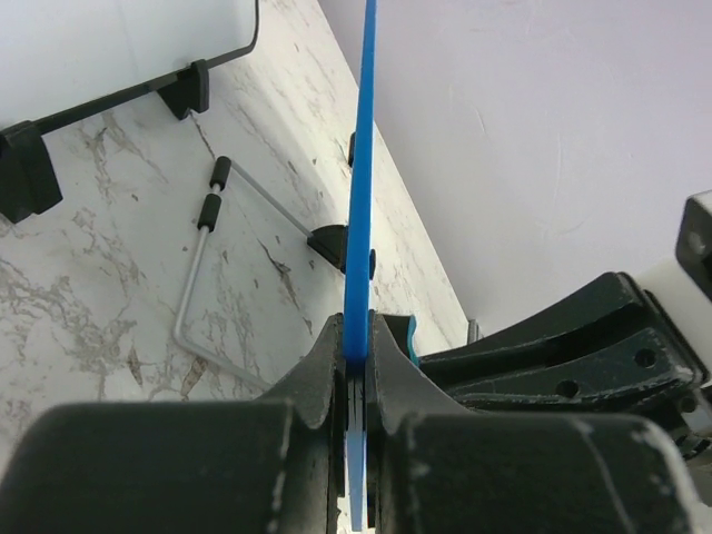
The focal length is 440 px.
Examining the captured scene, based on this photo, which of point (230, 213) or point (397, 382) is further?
point (230, 213)

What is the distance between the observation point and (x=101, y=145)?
222 millimetres

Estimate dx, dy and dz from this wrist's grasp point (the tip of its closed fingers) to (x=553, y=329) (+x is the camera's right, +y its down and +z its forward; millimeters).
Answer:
(91, 10, 54)

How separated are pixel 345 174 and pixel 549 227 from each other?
1.509 ft

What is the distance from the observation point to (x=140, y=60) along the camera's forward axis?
217 millimetres

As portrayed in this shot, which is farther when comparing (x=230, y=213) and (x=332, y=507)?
(x=230, y=213)

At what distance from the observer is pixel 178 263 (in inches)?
9.45

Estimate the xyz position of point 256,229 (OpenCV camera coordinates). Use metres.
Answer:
(-0.078, -0.028, 0.320)

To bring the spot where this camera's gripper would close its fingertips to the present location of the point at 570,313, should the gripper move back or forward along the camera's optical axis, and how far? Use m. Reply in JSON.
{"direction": "forward", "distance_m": 0.055}

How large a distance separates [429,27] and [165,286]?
699 mm

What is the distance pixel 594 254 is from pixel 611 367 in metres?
0.703

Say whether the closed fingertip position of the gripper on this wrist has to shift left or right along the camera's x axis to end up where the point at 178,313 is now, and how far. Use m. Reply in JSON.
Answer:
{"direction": "left", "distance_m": 0.094}

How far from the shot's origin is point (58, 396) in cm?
16.2

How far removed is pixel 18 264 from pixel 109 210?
0.175ft

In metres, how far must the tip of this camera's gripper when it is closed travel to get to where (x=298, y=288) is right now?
0.199

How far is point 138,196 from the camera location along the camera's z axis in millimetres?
232

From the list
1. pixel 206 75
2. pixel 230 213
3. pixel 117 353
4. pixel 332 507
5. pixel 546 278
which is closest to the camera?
pixel 332 507

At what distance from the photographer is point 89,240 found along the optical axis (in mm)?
197

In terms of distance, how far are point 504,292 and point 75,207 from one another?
0.804m

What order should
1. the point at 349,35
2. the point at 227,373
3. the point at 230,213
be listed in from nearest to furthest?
1. the point at 227,373
2. the point at 230,213
3. the point at 349,35

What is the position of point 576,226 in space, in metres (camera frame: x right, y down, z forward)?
(0.392, -0.077, 0.792)

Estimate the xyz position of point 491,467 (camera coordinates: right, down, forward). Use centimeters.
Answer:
(0.9, 1.4, 3.1)

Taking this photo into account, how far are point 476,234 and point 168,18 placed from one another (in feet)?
2.289

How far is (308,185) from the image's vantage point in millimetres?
429

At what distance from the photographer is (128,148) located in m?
0.237

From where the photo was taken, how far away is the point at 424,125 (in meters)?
0.797

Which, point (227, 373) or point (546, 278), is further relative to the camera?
point (546, 278)
